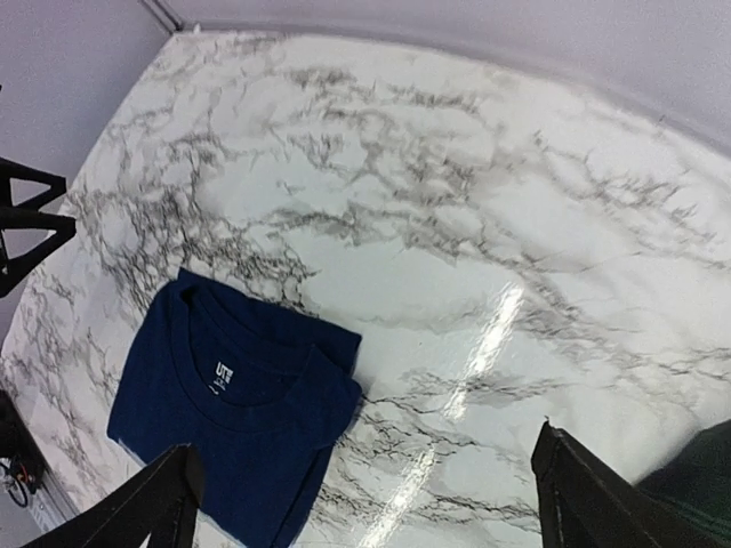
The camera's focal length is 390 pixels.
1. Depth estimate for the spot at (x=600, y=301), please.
around 27.1 cm
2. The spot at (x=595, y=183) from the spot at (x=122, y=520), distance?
around 37.4 cm
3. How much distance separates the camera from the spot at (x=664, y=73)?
around 25.9 cm
